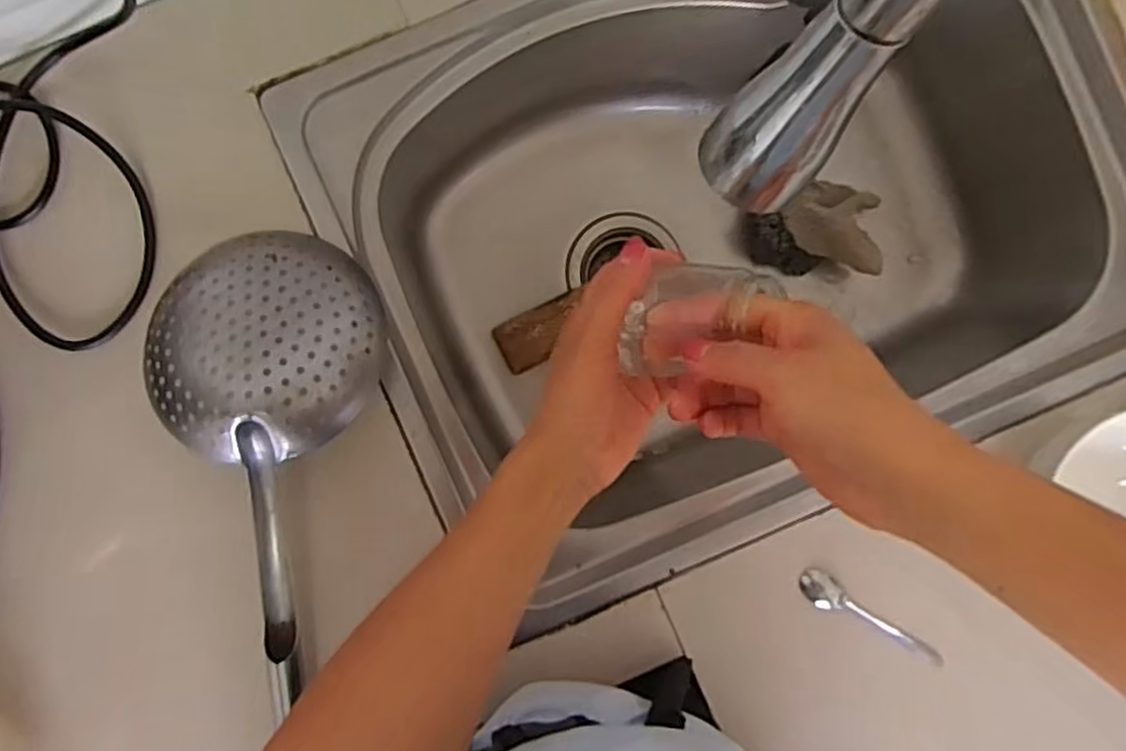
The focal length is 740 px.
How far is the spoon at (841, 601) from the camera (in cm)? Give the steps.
Opposite edges: (801, 571), (935, 665)
Actual span parallel to the image plane ≈ 11.4 cm
Span in the image = √((935 - 801)² + (665 - 571)²) = 164 px
Depth = focal length × actual span / span in the image = 740 × 11.4 / 164 = 51.4 cm
